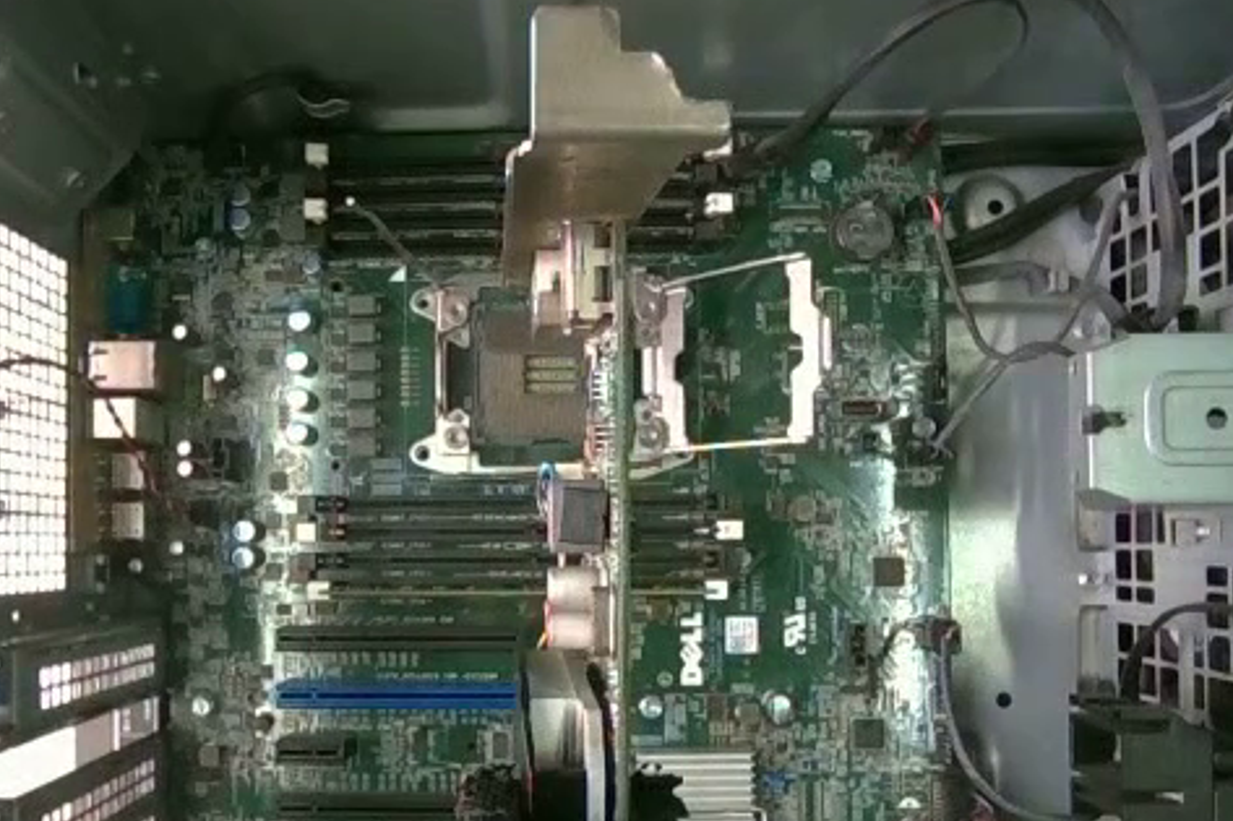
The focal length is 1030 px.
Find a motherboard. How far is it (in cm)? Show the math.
Location: (379, 446)
Edge pixels: (113, 533), (942, 523)
Span in pixels = sqrt((942 - 113)^2 + (533 - 523)^2) = 829 px
Real span ≈ 29.8 cm
Distance = focal length * real span / span in pixels = 1030 * 29.8 / 829 = 37.0 cm
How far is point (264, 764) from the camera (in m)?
0.378
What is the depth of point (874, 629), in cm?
36.9
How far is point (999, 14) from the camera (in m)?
0.291
